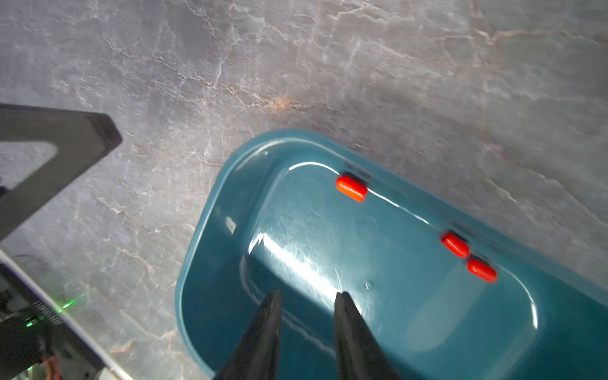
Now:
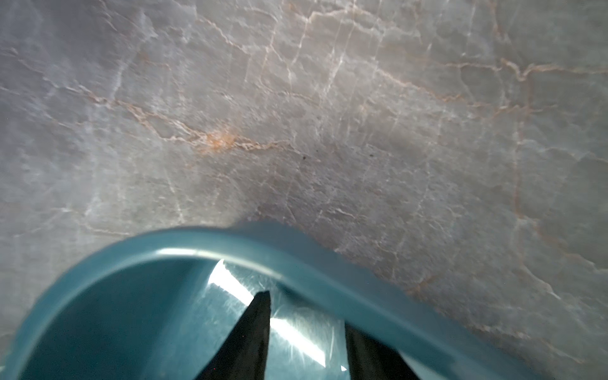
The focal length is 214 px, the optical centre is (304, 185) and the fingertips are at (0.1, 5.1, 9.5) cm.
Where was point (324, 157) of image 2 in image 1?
[347, 110]
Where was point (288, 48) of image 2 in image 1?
[323, 39]
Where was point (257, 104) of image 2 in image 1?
[304, 78]
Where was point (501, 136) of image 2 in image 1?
[473, 87]
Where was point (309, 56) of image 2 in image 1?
[337, 43]
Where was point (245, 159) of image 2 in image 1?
[296, 115]
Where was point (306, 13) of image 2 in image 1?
[334, 13]
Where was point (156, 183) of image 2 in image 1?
[244, 133]
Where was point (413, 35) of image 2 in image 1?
[409, 20]
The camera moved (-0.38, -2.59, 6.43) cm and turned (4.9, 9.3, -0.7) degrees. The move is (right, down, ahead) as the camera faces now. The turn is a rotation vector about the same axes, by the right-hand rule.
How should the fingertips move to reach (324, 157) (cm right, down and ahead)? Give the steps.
Match in image 1: (347, 110)
Lens distortion: small, but non-square pixels can throw off triangulation
Estimated depth ~ 10.6 cm
Right of the camera = (x - centre x) * depth / focal length = (324 - 304) * 10.6 / 214 = 1.0 cm
Down from the camera = (y - centre y) * depth / focal length = (157 - 185) * 10.6 / 214 = -1.4 cm
Offset = (right, down, depth) - fingertips = (1.0, -1.4, 10.6) - (0.1, 5.1, 9.5) = (0.9, -6.5, 1.1) cm
Between the fingers? no
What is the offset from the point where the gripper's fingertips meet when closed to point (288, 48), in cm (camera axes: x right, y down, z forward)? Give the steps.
Match in image 1: (323, 39)
Lens distortion: small, but non-square pixels can throw off triangulation
Estimated depth ~ 10.5 cm
Right of the camera ~ -0.8 cm
Down from the camera ~ -6.3 cm
Offset = (right, down, depth) - fingertips = (-0.8, -6.3, 10.5) - (0.1, 5.1, 9.5) = (-0.9, -11.4, 1.0) cm
Between the fingers? no
